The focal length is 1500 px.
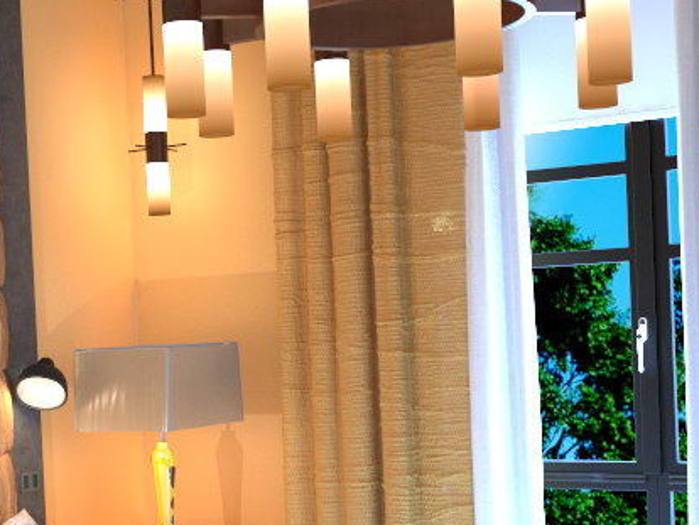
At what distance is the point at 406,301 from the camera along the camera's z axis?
5335 mm

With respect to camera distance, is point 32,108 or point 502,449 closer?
point 502,449

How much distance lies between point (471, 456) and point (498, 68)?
2511 mm

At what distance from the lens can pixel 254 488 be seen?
5.78 metres

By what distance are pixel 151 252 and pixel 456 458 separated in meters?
1.58

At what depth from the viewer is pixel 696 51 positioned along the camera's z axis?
4941mm

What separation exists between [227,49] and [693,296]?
78.6 inches

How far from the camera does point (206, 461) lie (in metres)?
5.88

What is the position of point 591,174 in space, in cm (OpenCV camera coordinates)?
(84, -30, 545)

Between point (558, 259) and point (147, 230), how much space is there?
1.64 metres

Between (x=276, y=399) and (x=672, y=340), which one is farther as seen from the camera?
(x=276, y=399)

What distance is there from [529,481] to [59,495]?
5.71 feet

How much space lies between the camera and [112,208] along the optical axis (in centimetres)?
595

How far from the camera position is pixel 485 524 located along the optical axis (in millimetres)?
5157

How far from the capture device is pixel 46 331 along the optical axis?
5.53 m

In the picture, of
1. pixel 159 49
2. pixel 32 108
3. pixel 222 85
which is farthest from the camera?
pixel 159 49

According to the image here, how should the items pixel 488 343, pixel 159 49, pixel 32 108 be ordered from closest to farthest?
1. pixel 488 343
2. pixel 32 108
3. pixel 159 49

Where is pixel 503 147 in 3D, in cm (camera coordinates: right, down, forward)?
(51, -38, 523)

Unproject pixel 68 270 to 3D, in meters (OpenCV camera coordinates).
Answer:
(-1.07, 0.03, 5.68)

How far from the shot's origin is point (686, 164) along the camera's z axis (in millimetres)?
4940

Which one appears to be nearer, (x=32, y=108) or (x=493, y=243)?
(x=493, y=243)

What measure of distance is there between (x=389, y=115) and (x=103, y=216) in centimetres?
129

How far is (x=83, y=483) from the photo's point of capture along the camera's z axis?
567cm
